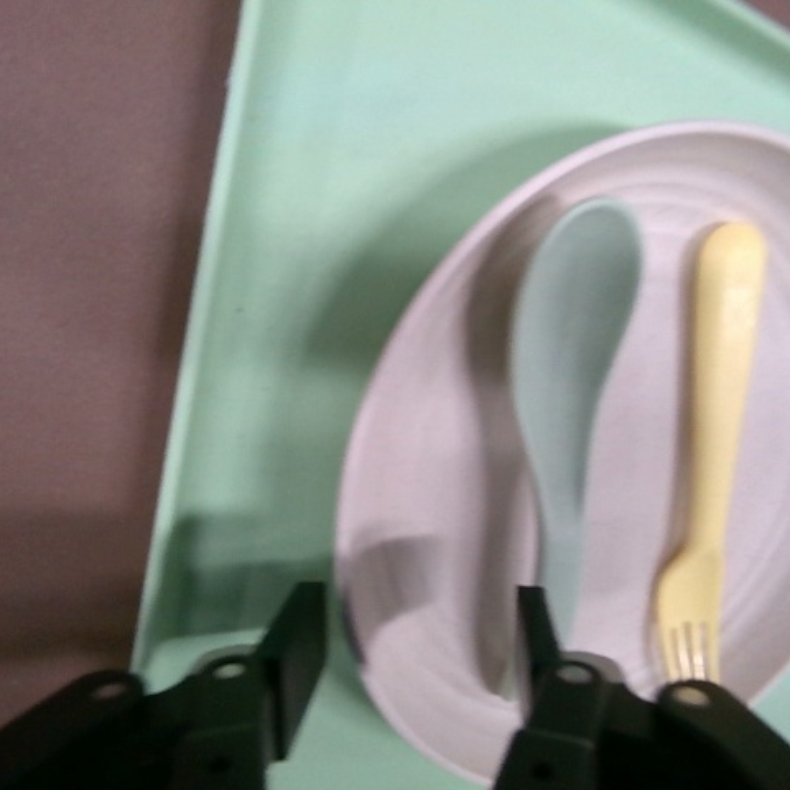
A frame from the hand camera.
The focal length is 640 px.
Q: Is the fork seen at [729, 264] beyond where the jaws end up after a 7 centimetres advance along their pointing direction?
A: no
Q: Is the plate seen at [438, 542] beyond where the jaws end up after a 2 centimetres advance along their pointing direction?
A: no
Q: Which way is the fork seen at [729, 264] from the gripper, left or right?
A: right
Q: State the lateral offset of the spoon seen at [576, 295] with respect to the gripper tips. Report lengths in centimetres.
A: right by 4.0 centimetres
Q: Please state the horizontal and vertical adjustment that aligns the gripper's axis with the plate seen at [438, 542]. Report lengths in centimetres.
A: right by 0.5 centimetres, up by 2.4 centimetres
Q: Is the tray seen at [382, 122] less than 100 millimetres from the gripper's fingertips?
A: no
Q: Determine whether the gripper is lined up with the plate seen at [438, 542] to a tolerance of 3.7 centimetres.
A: yes
